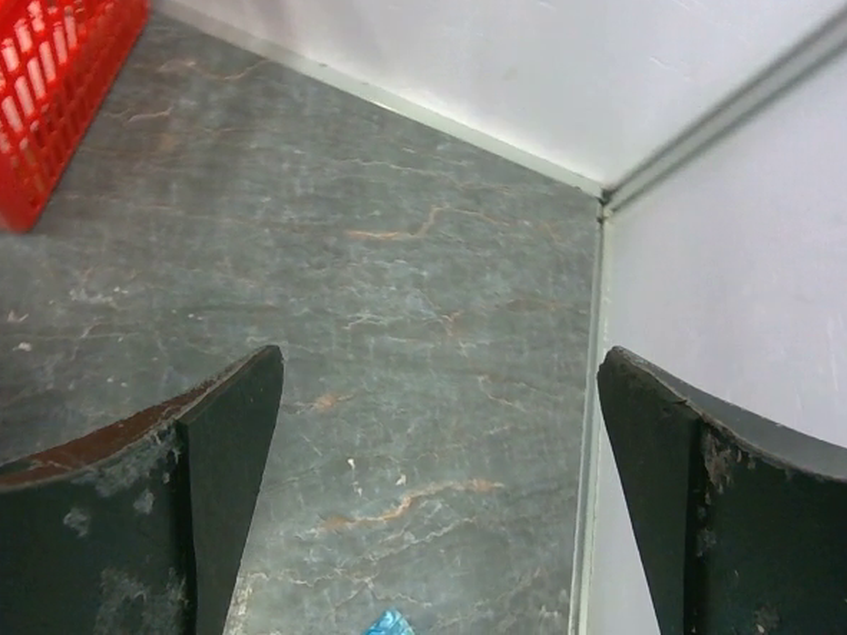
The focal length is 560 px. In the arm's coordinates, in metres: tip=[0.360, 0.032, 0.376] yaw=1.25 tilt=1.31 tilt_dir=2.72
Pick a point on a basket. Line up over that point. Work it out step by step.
Basket: at (68, 5)
Where the gripper would land: (279, 476)
Gap right in the picture ≈ -0.173 m
Gap up in the picture ≈ 0.253 m
Picture right, in the arm's axes = (cos(yaw), sin(yaw)) = (cos(1.25), sin(1.25)) = (0.315, 0.949)
Picture up, in the arm's axes = (-sin(yaw), cos(yaw)) = (-0.949, 0.315)
Move = gap right × picture right + gap up × picture up = -0.173 × (0.315, 0.949) + 0.253 × (-0.949, 0.315) = (-0.295, -0.084) m
Target = tip + move = (0.360, 0.032) + (-0.295, -0.084) = (0.065, -0.052) m
Length of the move = √((-0.295)² + (-0.084)²) = 0.307 m
Already lined up (within 0.02 m)? 0.307 ≥ 0.02, so no
